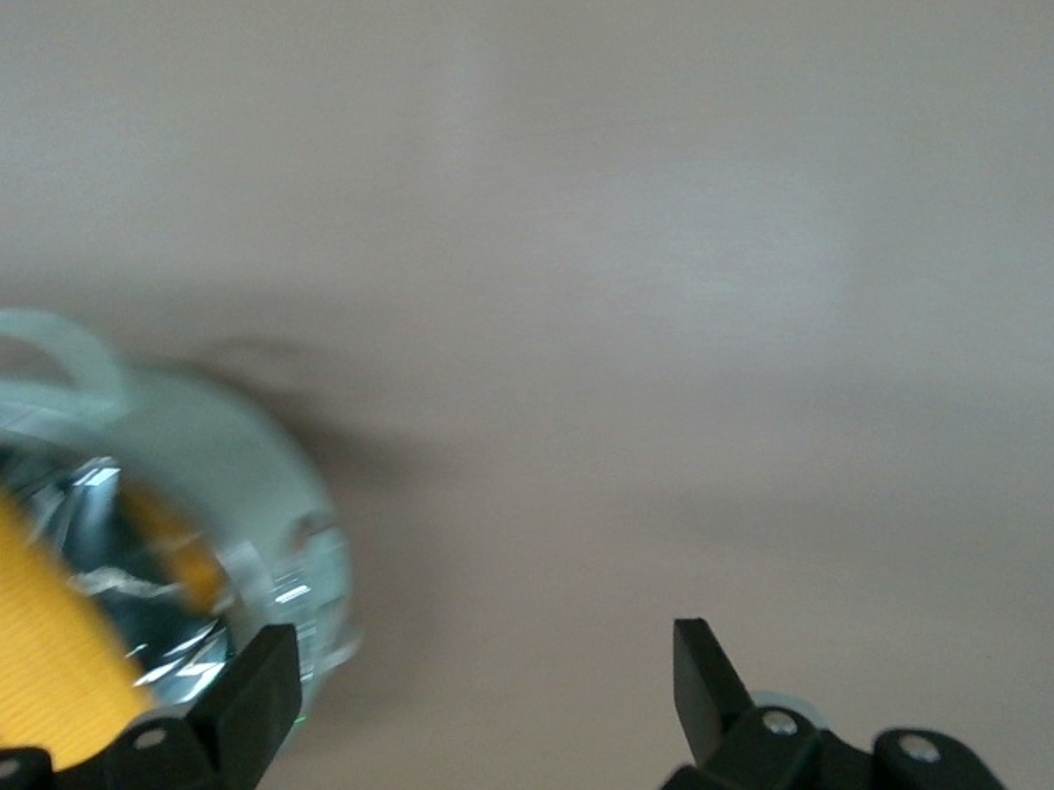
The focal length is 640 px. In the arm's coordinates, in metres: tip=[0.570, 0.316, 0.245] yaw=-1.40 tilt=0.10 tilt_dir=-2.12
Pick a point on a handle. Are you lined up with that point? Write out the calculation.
Handle: at (96, 395)
Where the gripper would land: (479, 420)
Gap right in the image ~ -0.166 m
Gap up in the image ~ 0.041 m
Image right, in the arm's axes = (cos(yaw), sin(yaw)) = (cos(-1.40), sin(-1.40)) = (0.170, -0.985)
Image up, in the arm's axes = (-sin(yaw), cos(yaw)) = (0.985, 0.170)
Move = gap right * image right + gap up * image up = -0.166 * (0.170, -0.985) + 0.041 * (0.985, 0.170) = (0.012, 0.170) m
New position = tip + move = (0.570, 0.316) + (0.012, 0.170) = (0.582, 0.486) m
Length of the move = sqrt(0.012**2 + 0.170**2) = 0.170 m
Lined up (within 0.02 m)? 0.170 >= 0.02, so no
